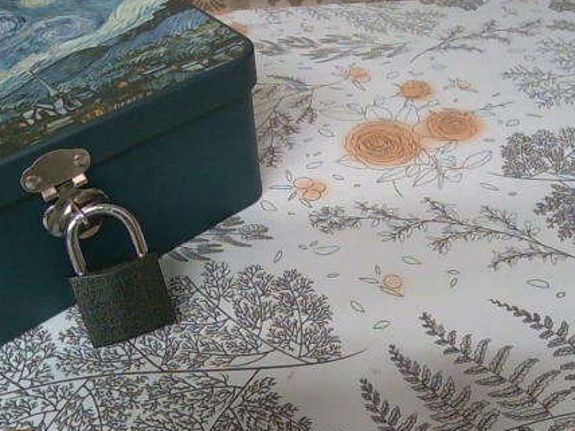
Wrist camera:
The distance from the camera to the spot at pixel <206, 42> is 0.207 m.
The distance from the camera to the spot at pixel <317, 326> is 0.200 m.
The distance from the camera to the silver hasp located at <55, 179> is 0.173 m.
